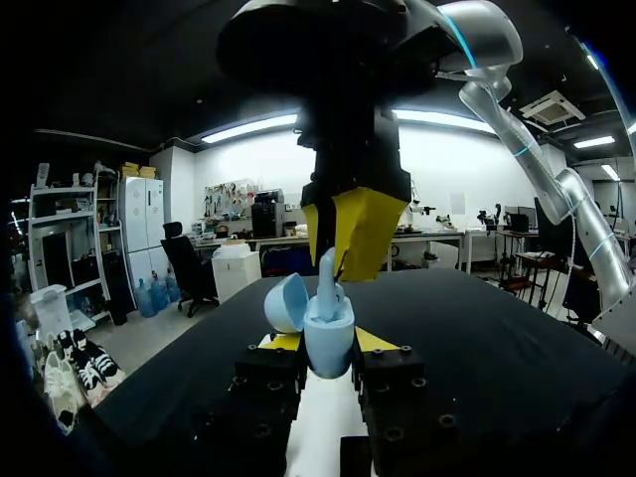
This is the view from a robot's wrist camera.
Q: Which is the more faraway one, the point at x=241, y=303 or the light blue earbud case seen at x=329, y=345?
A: The point at x=241, y=303.
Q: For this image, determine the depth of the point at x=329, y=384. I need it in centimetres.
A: 19.4 cm.
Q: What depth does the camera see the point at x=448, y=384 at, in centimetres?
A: 17.3 cm.
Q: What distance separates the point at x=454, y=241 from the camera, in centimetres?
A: 229.1 cm.
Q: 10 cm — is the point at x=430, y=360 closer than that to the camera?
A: No.
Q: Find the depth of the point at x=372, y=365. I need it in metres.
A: 0.070 m.
